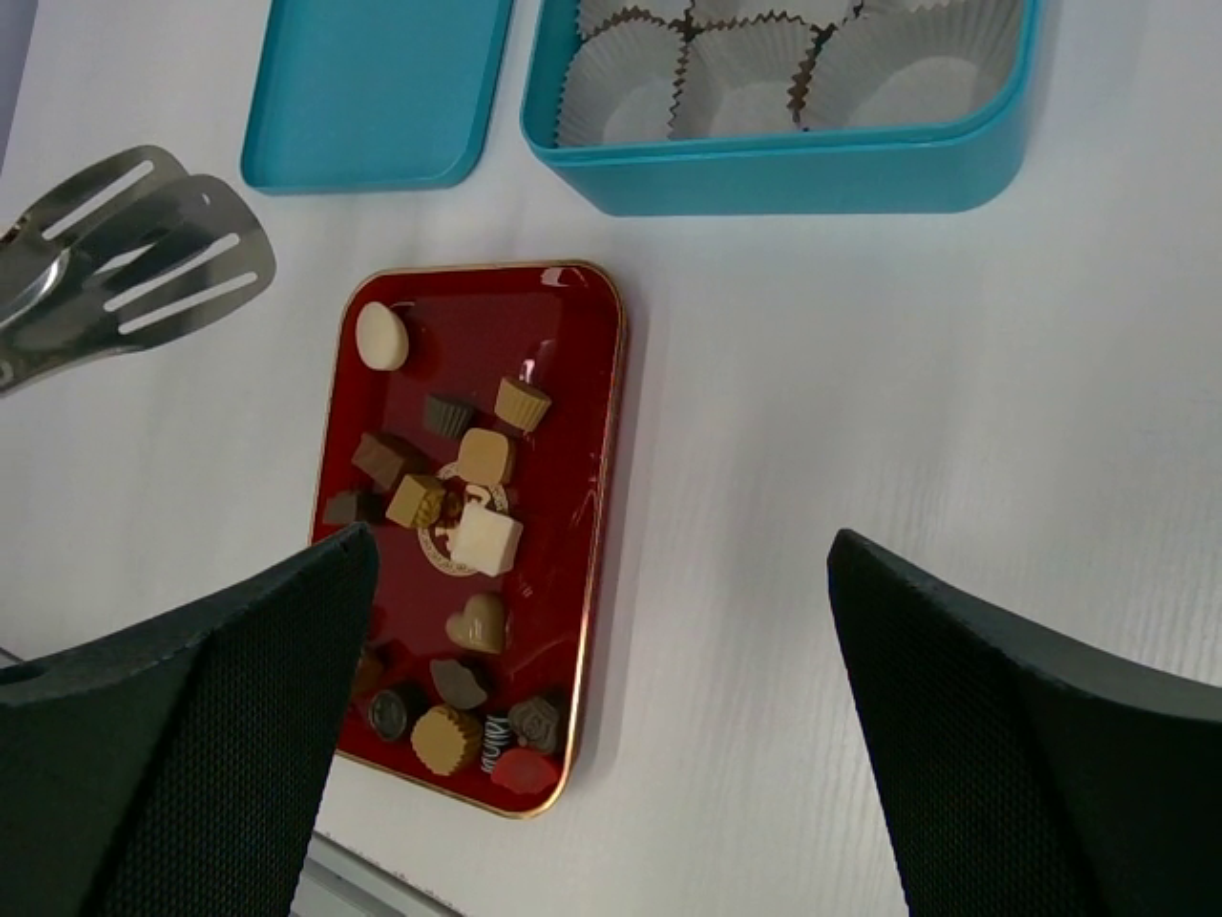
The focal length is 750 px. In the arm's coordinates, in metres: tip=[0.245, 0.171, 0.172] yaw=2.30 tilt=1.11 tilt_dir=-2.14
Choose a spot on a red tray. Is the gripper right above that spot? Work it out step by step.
Red tray: at (503, 319)
Where the gripper would land: (804, 566)
Gap right in the picture ≈ -0.140 m
Gap up in the picture ≈ 0.120 m
Picture right, in the arm's axes = (cos(yaw), sin(yaw)) = (cos(2.30), sin(2.30)) = (-0.666, 0.746)
Picture up, in the arm's axes = (-sin(yaw), cos(yaw)) = (-0.746, -0.666)
Move = gap right × picture right + gap up × picture up = -0.140 × (-0.666, 0.746) + 0.120 × (-0.746, -0.666) = (0.004, -0.184) m
Target = tip + move = (0.245, 0.171) + (0.004, -0.184) = (0.249, -0.013) m
Distance to move = √(0.004² + (-0.184)²) = 0.184 m
Lined up (within 0.02 m)? 0.184 ≥ 0.02, so no
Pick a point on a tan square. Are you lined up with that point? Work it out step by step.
Tan square: at (485, 453)
Where the gripper would land: (804, 566)
Gap right in the picture ≈ -0.140 m
Gap up in the picture ≈ 0.052 m
Picture right, in the arm's axes = (cos(yaw), sin(yaw)) = (cos(2.30), sin(2.30)) = (-0.666, 0.746)
Picture up, in the arm's axes = (-sin(yaw), cos(yaw)) = (-0.746, -0.666)
Move = gap right × picture right + gap up × picture up = -0.140 × (-0.666, 0.746) + 0.052 × (-0.746, -0.666) = (0.054, -0.139) m
Target = tip + move = (0.245, 0.171) + (0.054, -0.139) = (0.299, 0.032) m
Distance to move = √(0.054² + (-0.139)²) = 0.149 m
Lined up (within 0.02 m)? 0.149 ≥ 0.02, so no
